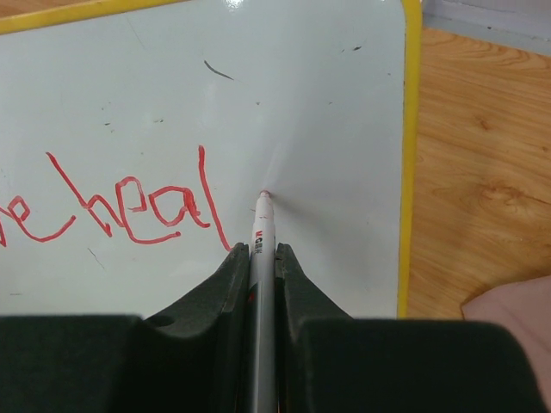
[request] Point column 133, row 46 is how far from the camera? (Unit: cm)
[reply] Maybe 15.5 centimetres.
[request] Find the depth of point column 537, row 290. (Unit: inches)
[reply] Its depth is about 11.1 inches.
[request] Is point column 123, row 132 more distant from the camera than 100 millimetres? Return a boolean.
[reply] true
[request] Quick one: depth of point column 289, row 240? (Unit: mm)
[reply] Estimated at 217 millimetres.
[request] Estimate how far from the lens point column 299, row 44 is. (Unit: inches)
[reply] The depth is 5.8 inches.
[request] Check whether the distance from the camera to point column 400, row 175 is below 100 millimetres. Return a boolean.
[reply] false
